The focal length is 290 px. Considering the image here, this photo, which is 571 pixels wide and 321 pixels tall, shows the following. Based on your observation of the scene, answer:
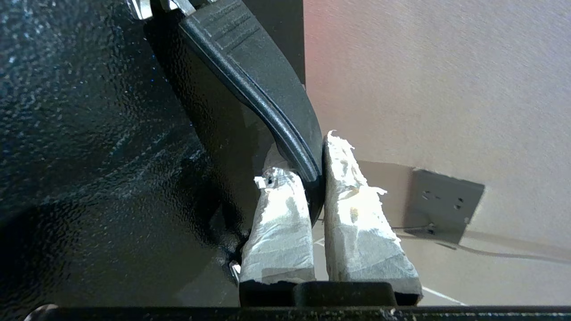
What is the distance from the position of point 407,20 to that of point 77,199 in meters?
0.319

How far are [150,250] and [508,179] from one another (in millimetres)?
416

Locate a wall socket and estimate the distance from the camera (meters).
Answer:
[446,196], 0.431 meters

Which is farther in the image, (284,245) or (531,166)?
(531,166)

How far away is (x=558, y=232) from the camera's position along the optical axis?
37.0 cm

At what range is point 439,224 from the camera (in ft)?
1.576

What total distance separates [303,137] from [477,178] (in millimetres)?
374

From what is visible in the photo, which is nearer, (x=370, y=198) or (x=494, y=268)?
(x=370, y=198)

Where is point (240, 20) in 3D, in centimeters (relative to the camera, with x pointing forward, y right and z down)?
(10.1, -1.7, -5.0)

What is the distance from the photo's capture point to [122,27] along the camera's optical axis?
0.283 feet

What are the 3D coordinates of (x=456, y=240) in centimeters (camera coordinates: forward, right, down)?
(48.5, 28.9, 13.5)

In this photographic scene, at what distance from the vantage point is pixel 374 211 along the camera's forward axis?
3.52 inches

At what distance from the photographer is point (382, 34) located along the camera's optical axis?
313mm

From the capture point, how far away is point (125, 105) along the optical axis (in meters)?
0.093

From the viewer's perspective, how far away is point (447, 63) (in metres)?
0.305

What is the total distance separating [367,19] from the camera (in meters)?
0.308

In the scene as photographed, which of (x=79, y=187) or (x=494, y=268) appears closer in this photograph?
(x=79, y=187)

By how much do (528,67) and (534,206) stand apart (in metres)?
0.197
